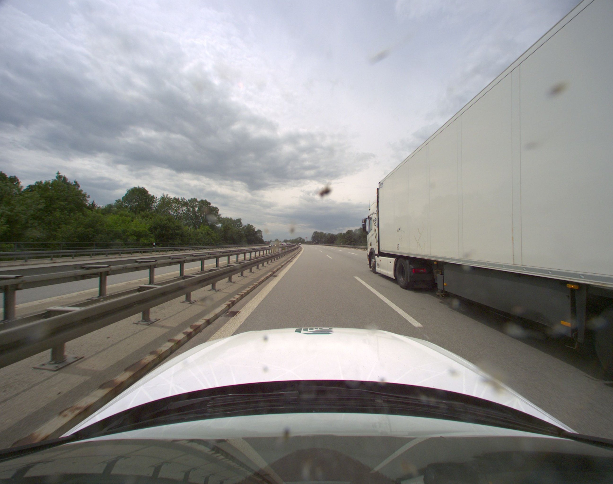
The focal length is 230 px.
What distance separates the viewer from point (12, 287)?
10.5 feet

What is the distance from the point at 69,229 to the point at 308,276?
38.9 metres

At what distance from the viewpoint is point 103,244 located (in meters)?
32.5

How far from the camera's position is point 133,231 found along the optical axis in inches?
1503

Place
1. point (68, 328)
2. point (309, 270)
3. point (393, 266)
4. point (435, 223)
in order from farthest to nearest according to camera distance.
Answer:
point (309, 270) → point (393, 266) → point (435, 223) → point (68, 328)

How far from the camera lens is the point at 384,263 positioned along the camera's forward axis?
9.32m

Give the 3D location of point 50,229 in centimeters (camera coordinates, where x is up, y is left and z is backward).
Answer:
(168, 3907, -3441)

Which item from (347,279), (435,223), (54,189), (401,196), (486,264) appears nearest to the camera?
(486,264)

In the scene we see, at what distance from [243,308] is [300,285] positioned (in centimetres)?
312

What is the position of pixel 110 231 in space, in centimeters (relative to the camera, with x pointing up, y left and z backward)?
(140, 3157, -3618)

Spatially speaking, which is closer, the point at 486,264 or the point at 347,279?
the point at 486,264

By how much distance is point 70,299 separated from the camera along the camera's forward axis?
4300 mm

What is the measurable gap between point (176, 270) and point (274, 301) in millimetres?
5832

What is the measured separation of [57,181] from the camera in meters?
41.6

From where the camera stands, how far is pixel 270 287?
26.2 feet

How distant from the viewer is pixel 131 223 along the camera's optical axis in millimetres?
39579

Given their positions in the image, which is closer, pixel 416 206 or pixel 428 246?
pixel 428 246

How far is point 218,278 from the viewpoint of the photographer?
5.97 metres

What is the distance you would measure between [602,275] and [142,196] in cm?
9245

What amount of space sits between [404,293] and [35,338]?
22.8 ft

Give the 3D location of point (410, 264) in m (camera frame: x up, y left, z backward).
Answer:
(-0.72, -3.02, -6.98)

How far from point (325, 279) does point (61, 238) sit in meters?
42.3

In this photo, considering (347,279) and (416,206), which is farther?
(347,279)
